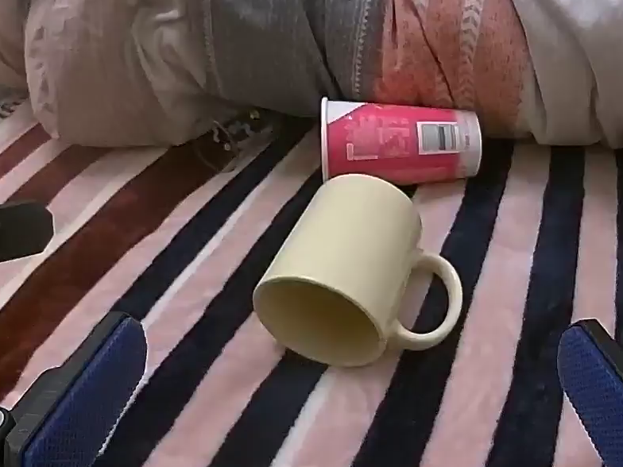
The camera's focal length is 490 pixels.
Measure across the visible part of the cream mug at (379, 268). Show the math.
Physical size ≈ 11.5 cm
Edge pixels: (320, 361), (417, 210)
Size in pixels = √((417 − 320)² + (361 − 210)²) = 179 px
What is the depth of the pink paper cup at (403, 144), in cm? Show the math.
Physical size ≈ 12.8 cm
Edge pixels: (321, 139), (481, 149)
Size in pixels = √((481 − 321)² + (149 − 139)²) = 160 px
Distance from the camera = focal length × physical size ÷ size in pixels = 490 × 12.8 ÷ 160 = 39.2 cm
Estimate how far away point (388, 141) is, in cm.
37.5
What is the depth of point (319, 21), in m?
0.392
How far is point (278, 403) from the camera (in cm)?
26.4
